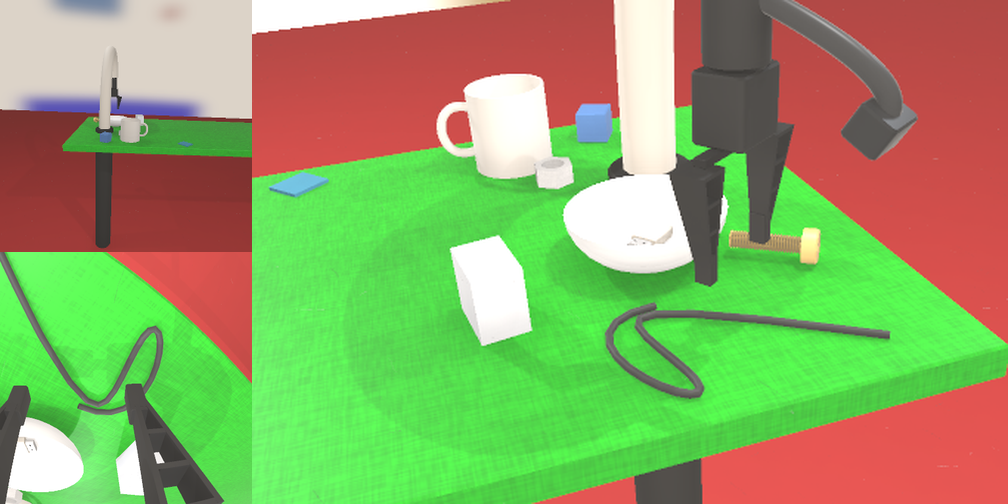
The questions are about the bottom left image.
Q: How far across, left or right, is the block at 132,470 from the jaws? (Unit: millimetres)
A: right by 60
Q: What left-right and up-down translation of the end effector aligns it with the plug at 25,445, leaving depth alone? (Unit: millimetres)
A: left by 74 and down by 133
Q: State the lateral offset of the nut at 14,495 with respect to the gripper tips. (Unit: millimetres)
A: left by 138
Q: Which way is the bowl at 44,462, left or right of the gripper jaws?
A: left
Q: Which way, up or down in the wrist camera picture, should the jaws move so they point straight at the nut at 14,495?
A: down
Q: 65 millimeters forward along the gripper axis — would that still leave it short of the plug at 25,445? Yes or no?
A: no
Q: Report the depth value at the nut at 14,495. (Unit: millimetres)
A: 334
